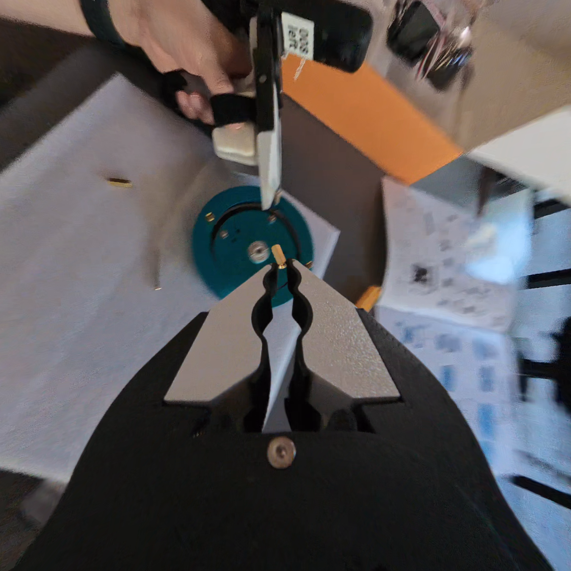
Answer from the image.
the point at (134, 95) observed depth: 233 millimetres
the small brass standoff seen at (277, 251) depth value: 153 millimetres
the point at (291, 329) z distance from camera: 261 millimetres
